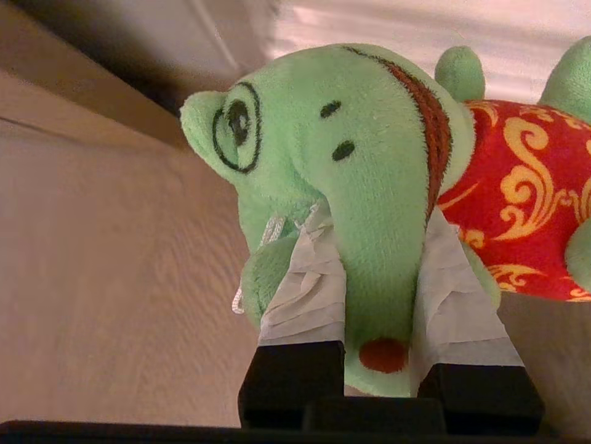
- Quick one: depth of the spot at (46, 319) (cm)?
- around 64.5 cm
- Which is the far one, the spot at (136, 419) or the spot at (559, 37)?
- the spot at (136, 419)
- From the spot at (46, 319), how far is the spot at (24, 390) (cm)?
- around 11.7 cm
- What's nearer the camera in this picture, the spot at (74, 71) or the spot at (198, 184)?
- the spot at (74, 71)
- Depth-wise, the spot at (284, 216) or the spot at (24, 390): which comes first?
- the spot at (284, 216)
